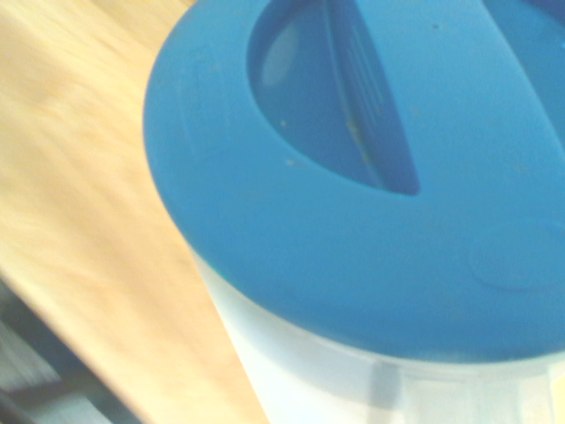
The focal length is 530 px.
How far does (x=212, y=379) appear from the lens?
40.4cm

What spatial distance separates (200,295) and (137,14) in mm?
247

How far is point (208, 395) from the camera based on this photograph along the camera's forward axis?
15.85 inches

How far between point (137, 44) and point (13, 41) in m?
0.104

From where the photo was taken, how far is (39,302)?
41.6 cm

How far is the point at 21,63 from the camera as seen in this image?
0.452 m

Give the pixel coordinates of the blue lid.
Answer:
[353,177]

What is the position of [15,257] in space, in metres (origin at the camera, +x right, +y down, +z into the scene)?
(-0.210, 0.039, 0.423)

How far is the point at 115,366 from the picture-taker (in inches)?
16.04

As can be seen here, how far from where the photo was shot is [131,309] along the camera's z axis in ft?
1.365

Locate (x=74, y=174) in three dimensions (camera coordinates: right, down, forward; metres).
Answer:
(-0.168, -0.026, 0.434)

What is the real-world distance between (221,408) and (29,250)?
193mm

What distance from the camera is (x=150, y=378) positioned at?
0.405 m

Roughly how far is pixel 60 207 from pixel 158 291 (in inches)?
4.11

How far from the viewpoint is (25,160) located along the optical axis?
43.7cm
